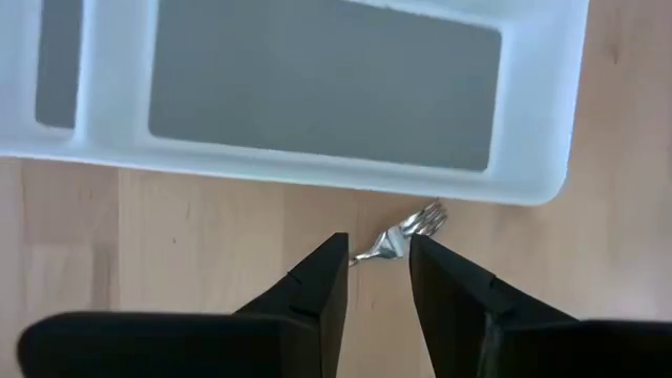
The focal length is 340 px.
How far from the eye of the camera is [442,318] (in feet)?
0.258

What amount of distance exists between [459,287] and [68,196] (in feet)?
0.709

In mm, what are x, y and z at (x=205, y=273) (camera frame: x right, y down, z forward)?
(-81, 49, 204)

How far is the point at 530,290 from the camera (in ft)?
0.787

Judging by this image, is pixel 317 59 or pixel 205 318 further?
pixel 317 59

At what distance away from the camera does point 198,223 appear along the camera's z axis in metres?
0.203

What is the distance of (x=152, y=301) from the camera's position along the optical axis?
0.200 meters

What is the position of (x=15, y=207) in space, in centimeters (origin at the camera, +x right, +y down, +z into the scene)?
(-18.0, 0.8, 18.7)

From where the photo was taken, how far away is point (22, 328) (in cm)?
18.9

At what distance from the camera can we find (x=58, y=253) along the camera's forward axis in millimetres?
191

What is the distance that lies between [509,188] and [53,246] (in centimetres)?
27.2

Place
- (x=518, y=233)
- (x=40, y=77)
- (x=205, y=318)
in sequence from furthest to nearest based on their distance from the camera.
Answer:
(x=518, y=233)
(x=40, y=77)
(x=205, y=318)

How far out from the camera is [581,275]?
0.246 m

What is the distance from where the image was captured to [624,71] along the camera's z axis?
247 millimetres

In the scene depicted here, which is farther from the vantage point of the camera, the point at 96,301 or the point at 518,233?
the point at 518,233

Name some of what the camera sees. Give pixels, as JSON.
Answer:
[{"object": "small silver fork", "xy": [404, 240]}]

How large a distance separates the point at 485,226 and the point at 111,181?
0.236 m

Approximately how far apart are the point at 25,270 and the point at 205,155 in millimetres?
118
